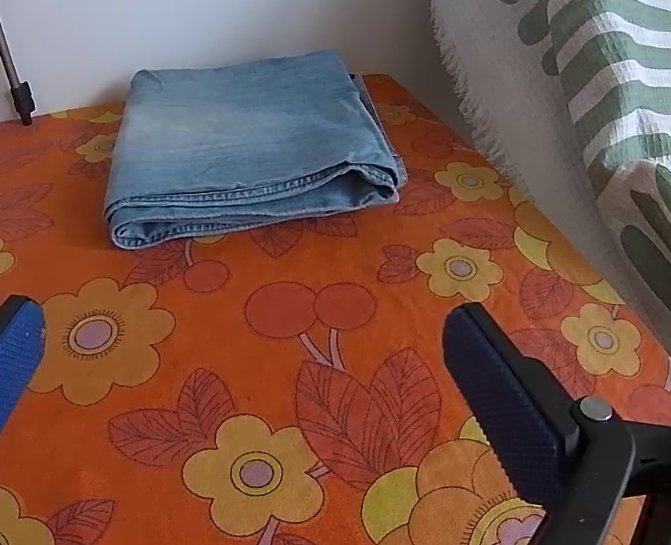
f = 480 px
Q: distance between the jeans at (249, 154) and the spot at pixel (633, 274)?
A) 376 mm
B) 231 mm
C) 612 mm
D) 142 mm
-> A
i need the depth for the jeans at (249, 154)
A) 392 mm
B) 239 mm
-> A
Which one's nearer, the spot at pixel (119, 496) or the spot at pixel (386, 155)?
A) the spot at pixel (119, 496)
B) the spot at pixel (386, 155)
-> A
